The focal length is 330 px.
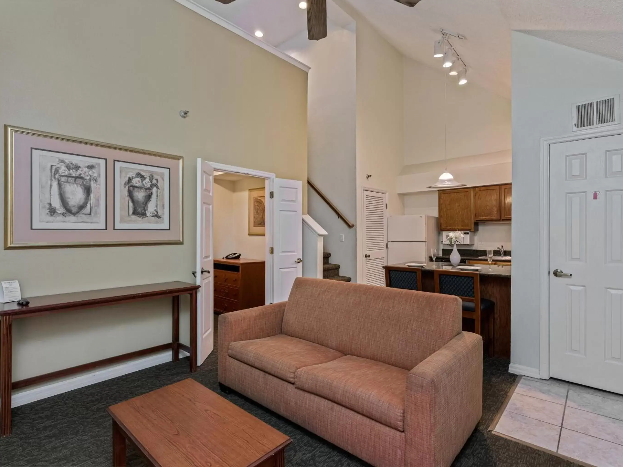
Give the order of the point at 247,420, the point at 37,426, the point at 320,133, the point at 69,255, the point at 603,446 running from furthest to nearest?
the point at 320,133 > the point at 69,255 > the point at 37,426 > the point at 603,446 > the point at 247,420

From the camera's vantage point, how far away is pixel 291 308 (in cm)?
296

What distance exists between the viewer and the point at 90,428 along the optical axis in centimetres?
226

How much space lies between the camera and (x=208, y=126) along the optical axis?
12.5 ft

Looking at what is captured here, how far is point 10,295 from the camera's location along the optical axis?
2493 millimetres

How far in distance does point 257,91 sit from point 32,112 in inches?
95.7

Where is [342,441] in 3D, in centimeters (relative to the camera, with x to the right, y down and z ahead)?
(18, 119, 188)

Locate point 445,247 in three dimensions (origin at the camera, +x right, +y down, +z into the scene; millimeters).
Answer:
(2682, 276, 6478)

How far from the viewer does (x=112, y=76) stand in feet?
10.1

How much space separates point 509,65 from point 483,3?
187cm

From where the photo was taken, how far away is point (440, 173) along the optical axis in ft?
20.7

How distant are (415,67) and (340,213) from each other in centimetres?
373

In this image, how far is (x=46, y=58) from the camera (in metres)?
2.73

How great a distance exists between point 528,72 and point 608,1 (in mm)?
1094

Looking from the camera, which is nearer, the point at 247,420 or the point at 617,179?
the point at 247,420

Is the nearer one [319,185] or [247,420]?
[247,420]

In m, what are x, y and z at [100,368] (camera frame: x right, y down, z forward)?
(-1.90, 1.22, 3.04)

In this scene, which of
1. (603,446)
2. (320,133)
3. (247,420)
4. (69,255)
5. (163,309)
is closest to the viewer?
(247,420)

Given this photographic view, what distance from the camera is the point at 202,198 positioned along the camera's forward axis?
3.56 metres

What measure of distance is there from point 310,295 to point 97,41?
294 cm

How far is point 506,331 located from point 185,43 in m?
4.62

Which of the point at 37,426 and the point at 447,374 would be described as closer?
the point at 447,374

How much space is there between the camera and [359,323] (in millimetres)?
2463
